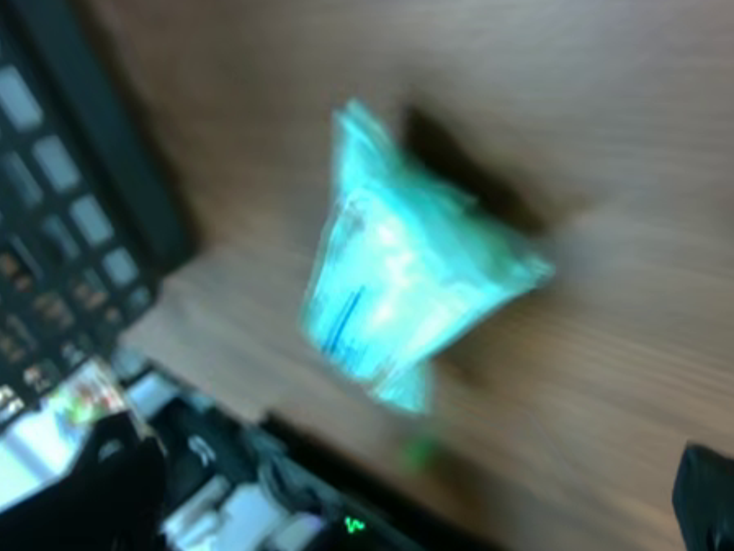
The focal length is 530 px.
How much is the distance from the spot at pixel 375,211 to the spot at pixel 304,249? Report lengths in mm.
Approx. 120 mm

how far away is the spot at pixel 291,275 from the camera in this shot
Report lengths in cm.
Approx. 31.9 cm

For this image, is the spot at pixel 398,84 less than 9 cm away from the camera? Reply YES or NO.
NO

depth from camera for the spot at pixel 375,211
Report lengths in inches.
Approx. 6.9 in

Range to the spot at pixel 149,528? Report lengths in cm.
Approx. 9.4 cm

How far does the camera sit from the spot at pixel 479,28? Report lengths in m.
Approx. 0.152 m

